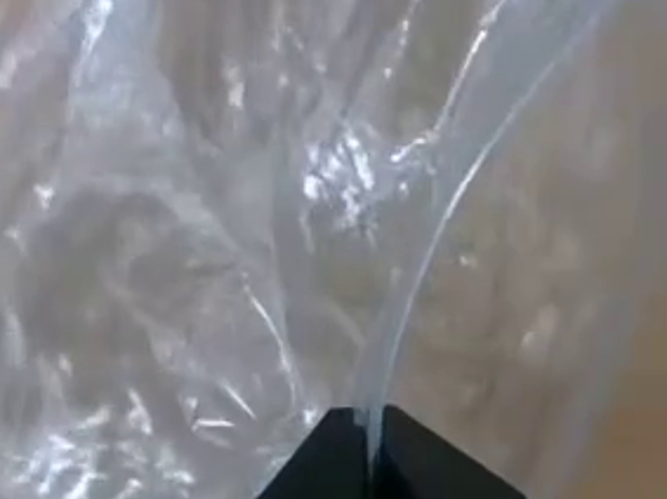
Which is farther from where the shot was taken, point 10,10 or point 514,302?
point 10,10

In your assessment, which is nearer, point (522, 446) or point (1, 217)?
point (522, 446)

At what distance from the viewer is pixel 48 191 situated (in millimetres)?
198

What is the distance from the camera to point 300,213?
0.612ft

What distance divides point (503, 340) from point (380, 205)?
0.139 ft

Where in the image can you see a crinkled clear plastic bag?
(177,255)

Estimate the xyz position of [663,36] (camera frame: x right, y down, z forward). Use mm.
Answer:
(74, -48, 180)

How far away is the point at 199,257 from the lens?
0.189 m

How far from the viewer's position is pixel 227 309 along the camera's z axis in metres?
0.186

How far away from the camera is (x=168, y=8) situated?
20.0cm

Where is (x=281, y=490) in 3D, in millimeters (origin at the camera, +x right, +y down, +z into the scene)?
(-5, 24, 75)

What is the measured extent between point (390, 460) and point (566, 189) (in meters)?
0.111

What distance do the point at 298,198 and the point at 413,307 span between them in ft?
0.126

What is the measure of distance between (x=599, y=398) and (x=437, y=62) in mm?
87

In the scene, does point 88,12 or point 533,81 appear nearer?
point 533,81

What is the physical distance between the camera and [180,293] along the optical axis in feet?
0.617

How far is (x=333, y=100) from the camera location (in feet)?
0.621

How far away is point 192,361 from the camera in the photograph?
0.185 m
